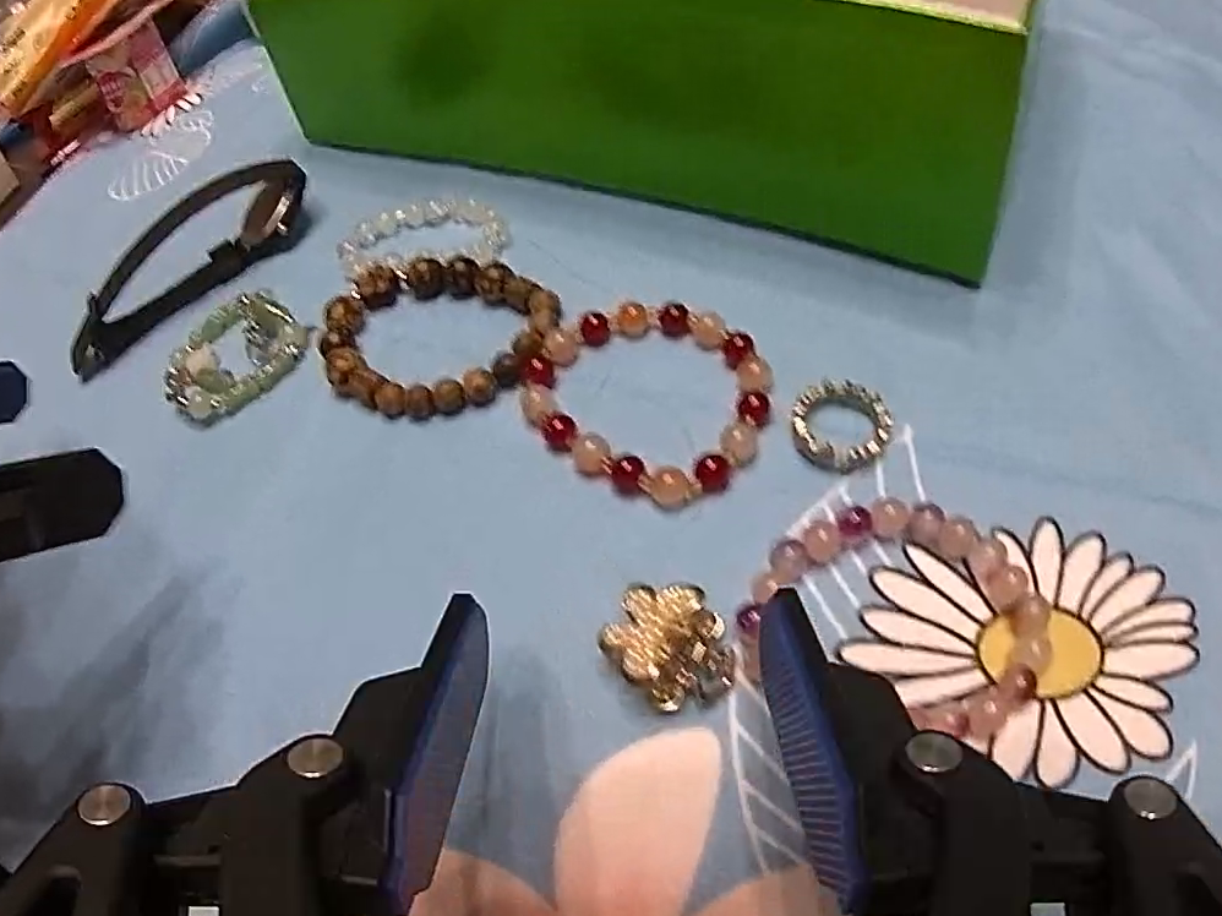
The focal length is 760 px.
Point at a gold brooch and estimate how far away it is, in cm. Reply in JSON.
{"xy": [672, 647], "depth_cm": 12.7}
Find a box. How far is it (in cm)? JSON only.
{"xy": [642, 114], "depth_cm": 19.8}
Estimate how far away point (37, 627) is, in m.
0.158
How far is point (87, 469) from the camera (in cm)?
12.1
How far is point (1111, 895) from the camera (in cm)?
5.7
